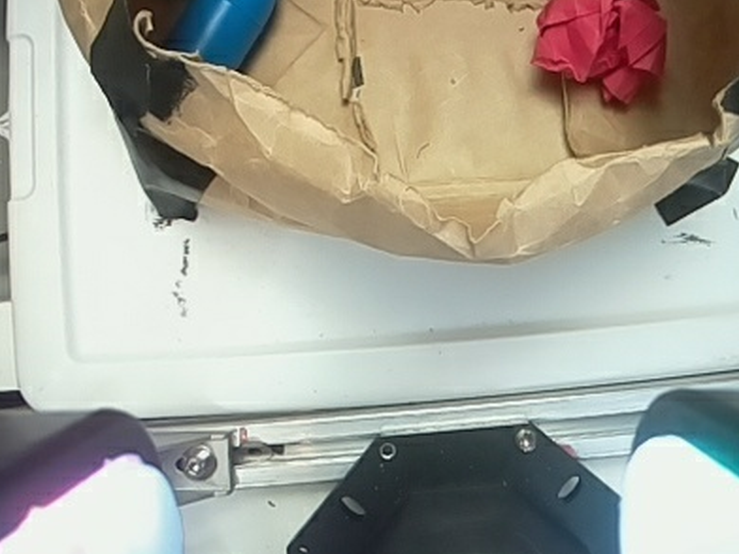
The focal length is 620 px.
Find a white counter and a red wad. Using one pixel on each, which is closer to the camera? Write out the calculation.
White counter: pixel (430, 315), depth ≈ 28.7 cm
Red wad: pixel (602, 32), depth ≈ 24.8 cm
Depths: 24.8 < 28.7
Answer: red wad
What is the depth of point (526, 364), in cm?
28.3
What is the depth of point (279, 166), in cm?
17.4
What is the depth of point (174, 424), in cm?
28.7
